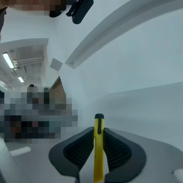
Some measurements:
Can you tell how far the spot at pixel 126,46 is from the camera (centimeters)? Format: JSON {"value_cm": 60.2}
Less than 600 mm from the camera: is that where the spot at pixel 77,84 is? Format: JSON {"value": false}
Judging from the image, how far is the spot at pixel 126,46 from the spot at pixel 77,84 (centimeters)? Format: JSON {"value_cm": 108.4}
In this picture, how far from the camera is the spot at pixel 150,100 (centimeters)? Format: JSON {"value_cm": 33.8}
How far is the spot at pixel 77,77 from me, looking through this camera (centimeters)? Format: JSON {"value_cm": 144.9}
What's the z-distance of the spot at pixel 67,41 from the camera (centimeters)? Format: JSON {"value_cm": 107.6}
